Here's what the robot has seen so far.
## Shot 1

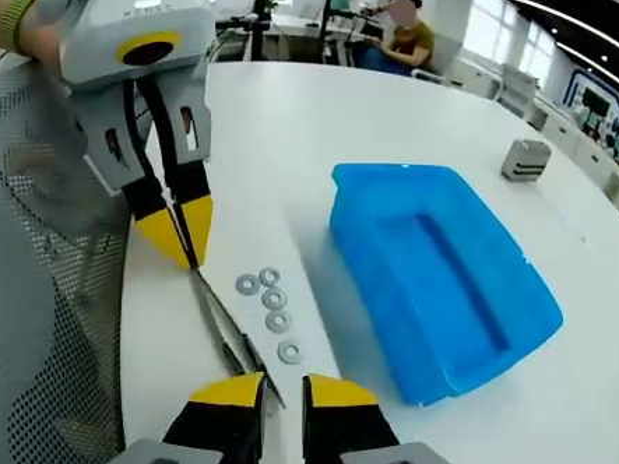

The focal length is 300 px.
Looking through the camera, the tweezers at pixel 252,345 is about 16 centimetres away.
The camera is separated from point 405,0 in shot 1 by 145 centimetres.
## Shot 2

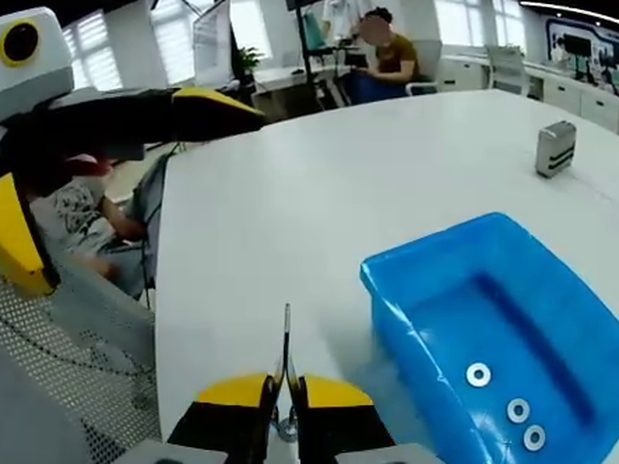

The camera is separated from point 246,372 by 17 centimetres.
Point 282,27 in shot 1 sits 169 centimetres from the camera.
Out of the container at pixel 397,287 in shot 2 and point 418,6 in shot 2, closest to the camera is the container at pixel 397,287 in shot 2.
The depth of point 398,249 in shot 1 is 23 centimetres.
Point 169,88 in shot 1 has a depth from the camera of 14 centimetres.
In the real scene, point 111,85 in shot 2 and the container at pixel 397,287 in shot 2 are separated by 438 centimetres, point to point.
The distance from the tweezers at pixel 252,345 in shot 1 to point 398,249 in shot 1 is 14 centimetres.
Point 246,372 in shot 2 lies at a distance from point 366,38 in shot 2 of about 213 centimetres.
